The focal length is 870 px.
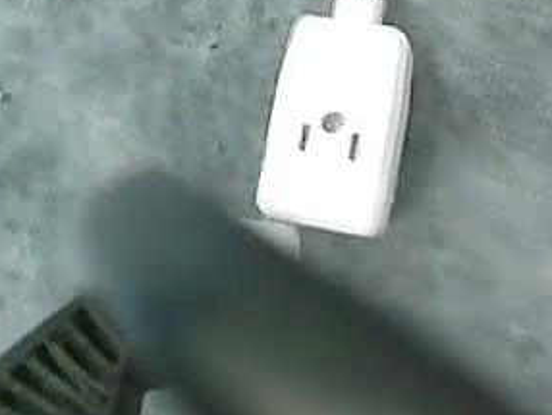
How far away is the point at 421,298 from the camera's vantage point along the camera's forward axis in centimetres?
21.9

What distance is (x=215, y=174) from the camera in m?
0.23

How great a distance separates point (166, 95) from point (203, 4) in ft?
0.09

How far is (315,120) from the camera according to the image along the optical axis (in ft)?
0.66

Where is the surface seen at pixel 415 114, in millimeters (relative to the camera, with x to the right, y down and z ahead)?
(35, -23, 215)

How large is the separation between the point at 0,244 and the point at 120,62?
0.212 ft

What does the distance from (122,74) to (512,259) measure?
0.375 ft

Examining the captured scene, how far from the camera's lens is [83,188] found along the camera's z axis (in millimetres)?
245

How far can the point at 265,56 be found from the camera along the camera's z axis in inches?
8.88

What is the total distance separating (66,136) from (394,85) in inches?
3.89

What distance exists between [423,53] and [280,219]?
0.179 ft

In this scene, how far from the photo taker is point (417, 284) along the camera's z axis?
0.22m

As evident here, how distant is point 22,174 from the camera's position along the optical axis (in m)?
0.25

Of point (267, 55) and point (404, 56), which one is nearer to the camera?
point (404, 56)

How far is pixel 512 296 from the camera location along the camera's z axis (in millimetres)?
212

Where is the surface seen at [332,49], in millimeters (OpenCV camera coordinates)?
(13, -37, 202)

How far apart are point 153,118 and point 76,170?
0.03 metres

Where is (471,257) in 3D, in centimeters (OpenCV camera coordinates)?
(4.8, 1.2, 21.4)

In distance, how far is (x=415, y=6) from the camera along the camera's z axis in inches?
8.39
